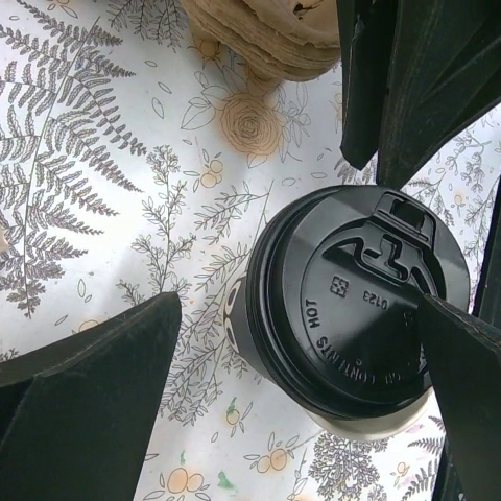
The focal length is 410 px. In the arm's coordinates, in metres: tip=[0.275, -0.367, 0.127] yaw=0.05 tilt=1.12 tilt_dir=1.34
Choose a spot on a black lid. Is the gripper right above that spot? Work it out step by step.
Black lid: at (356, 256)
Going straight down, the gripper lands at: (299, 303)
Offset right in the picture ≈ 0.014 m
Offset up in the picture ≈ 0.016 m
Picture right, in the arm's axes = (cos(yaw), sin(yaw)) = (cos(0.05), sin(0.05)) = (0.999, 0.050)
Picture up, in the arm's axes = (-sin(yaw), cos(yaw)) = (-0.050, 0.999)
Move = offset right · picture right + offset up · picture up = 0.014 · (0.999, 0.050) + 0.016 · (-0.050, 0.999) = (0.013, 0.017) m
Target = tip + move = (0.275, -0.367) + (0.013, 0.017) = (0.288, -0.350) m
Length of the move = √(0.013² + 0.017²) = 0.021 m
Lined up (within 0.02 m)? 0.021 ≥ 0.02, so no
